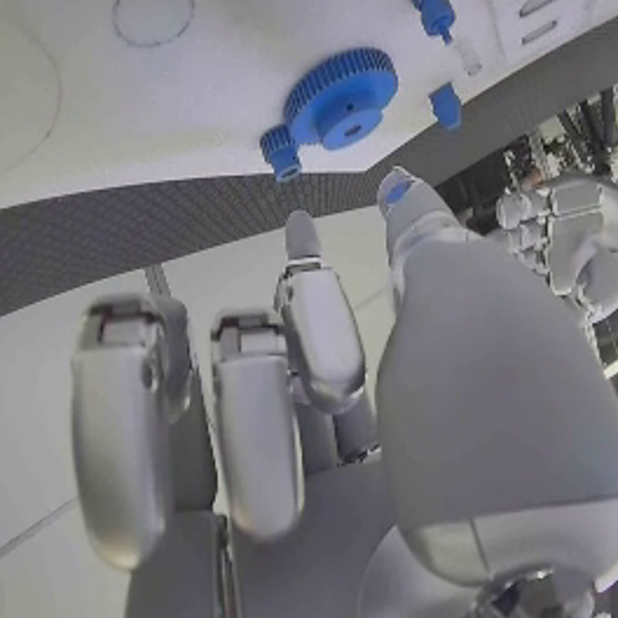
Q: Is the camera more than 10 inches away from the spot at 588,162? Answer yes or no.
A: yes
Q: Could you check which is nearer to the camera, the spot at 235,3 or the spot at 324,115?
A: the spot at 235,3
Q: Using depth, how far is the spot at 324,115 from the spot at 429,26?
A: 2.3 inches
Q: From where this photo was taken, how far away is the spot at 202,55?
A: 3.8 inches
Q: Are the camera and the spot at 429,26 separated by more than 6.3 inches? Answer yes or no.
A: no
